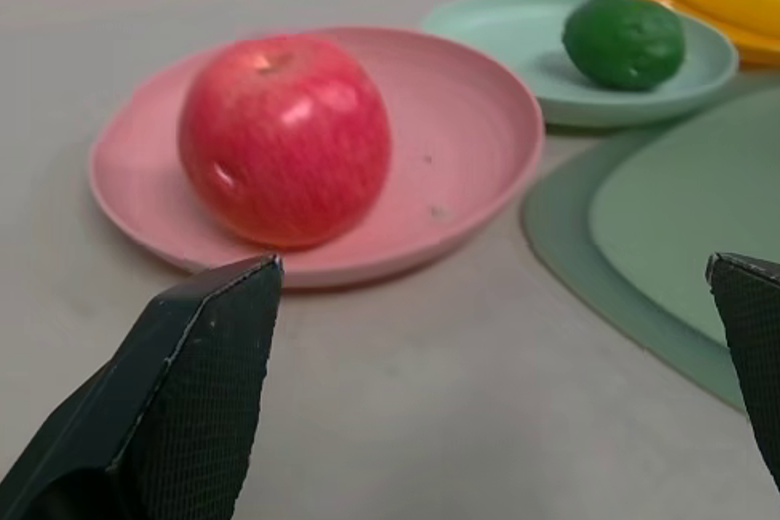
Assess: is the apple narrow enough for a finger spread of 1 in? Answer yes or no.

no

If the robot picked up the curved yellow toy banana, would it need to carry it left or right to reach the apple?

left

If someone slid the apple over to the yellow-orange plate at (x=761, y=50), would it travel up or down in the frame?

up

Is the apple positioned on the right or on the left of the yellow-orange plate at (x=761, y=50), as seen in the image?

left

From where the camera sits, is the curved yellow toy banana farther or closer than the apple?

farther

